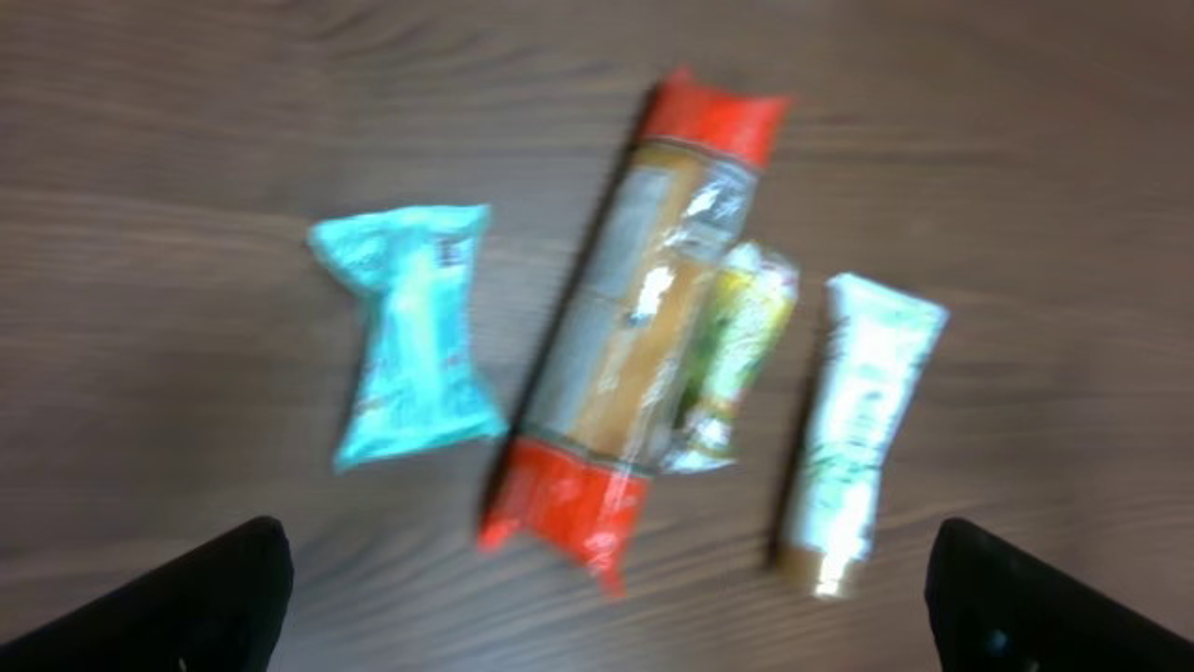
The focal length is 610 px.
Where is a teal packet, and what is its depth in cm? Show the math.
Position in the image: (400, 252)
Opposite edges: (397, 210), (424, 448)
Apparent span = sqrt((424 - 397)^2 + (448 - 210)^2) = 240 px
Physical span ≈ 12.2 cm
Distance from the camera = focal length * physical span / apparent span = 610 * 12.2 / 240 = 31.0 cm
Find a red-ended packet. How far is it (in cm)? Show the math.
Position in the image: (583, 460)
Opposite edges: (556, 545), (711, 89)
Apparent span = sqrt((711 - 556)^2 + (545 - 89)^2) = 482 px
Physical span ≈ 26.6 cm
Distance from the camera = focal length * physical span / apparent span = 610 * 26.6 / 482 = 33.7 cm
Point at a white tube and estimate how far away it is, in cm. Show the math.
Position in the image: (888, 323)
Opposite edges: (794, 578), (891, 289)
Apparent span = sqrt((891 - 794)^2 + (578 - 289)^2) = 305 px
Physical span ≈ 20.6 cm
Distance from the camera = focal length * physical span / apparent span = 610 * 20.6 / 305 = 41.2 cm
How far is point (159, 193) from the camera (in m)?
0.29
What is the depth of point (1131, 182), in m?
0.55
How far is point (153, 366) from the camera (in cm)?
28.9
